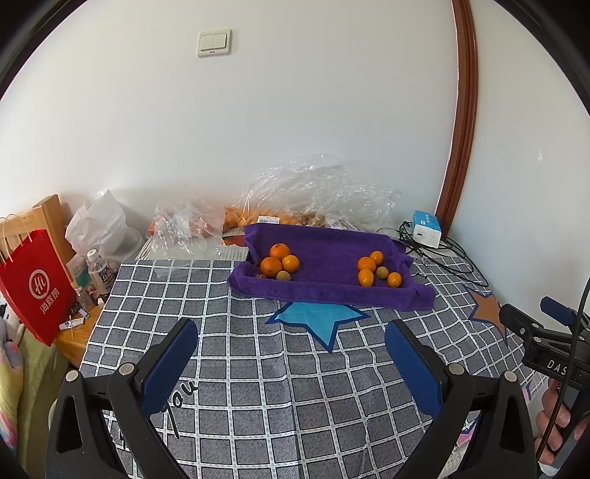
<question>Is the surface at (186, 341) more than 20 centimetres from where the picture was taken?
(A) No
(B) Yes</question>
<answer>(A) No</answer>
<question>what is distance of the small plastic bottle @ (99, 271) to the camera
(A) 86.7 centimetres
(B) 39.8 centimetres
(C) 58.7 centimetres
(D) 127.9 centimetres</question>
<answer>(B) 39.8 centimetres</answer>
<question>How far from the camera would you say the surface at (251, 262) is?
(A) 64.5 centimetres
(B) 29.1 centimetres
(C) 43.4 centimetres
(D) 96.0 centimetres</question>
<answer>(C) 43.4 centimetres</answer>
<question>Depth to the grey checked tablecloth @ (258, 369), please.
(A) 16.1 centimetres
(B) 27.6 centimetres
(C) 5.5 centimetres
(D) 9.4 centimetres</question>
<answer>(B) 27.6 centimetres</answer>
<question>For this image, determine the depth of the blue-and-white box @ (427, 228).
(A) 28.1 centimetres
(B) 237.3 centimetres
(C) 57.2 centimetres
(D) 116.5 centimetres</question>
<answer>(C) 57.2 centimetres</answer>
